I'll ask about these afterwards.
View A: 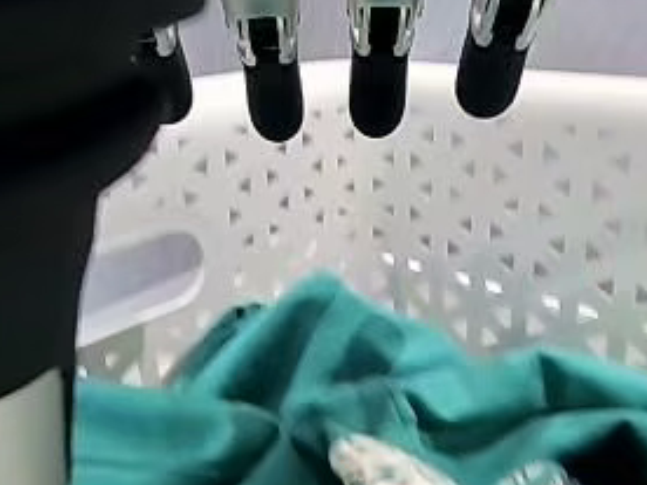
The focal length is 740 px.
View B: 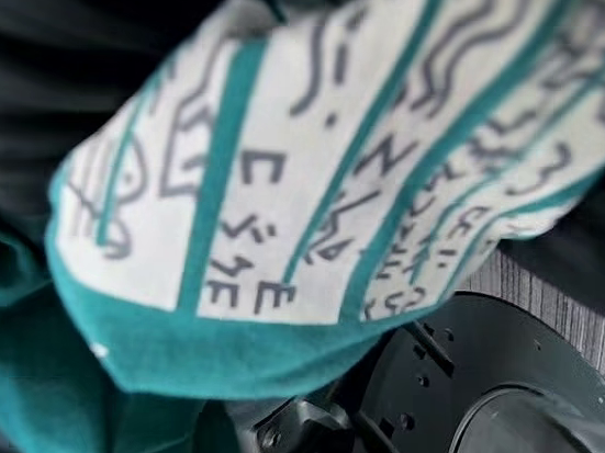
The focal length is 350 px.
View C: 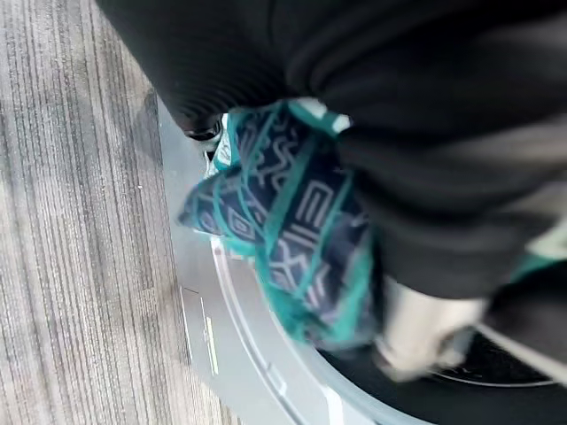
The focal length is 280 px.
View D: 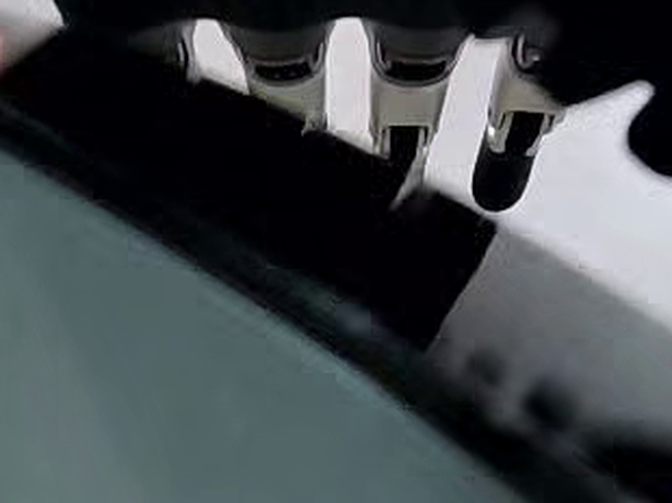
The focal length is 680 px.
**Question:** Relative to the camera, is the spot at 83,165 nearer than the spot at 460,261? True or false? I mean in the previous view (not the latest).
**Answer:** False

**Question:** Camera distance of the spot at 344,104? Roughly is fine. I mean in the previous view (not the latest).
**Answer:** 60 millimetres

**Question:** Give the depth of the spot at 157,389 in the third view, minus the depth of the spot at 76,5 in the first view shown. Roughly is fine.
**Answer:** 464 millimetres

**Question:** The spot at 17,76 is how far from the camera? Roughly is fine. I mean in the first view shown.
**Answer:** 49 millimetres

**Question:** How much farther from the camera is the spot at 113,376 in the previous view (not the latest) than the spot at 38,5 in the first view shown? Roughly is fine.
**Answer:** 420 millimetres

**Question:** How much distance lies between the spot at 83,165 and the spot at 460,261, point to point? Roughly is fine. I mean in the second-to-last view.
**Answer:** 522 millimetres

